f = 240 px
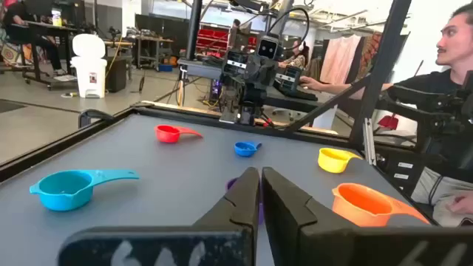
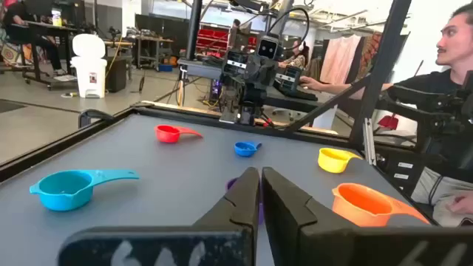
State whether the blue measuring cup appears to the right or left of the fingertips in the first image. left
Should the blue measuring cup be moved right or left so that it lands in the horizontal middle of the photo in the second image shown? right
